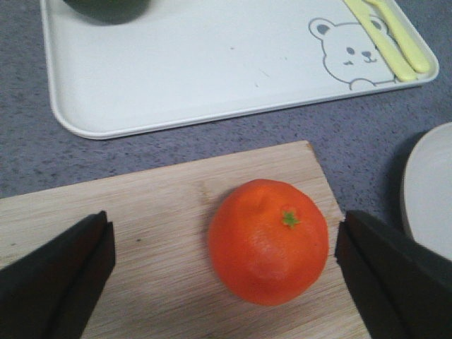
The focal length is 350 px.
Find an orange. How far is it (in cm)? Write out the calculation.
Location: (267, 238)
Opposite edges: (227, 196), (308, 287)
Apparent span = √((308 - 227)² + (287 - 196)²) = 122 px
Real span ≈ 6.7 cm
Distance from the camera = focal length · real span / apparent span = 350 · 6.7 / 122 = 19.2 cm
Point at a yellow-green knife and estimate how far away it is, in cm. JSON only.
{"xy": [396, 61], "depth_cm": 36.8}
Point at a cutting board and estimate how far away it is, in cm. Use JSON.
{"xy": [164, 292], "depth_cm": 20.9}
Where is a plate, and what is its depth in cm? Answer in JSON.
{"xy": [427, 176], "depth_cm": 30.9}
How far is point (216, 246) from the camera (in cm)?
19.8
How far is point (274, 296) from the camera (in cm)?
18.5
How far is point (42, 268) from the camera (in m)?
0.071
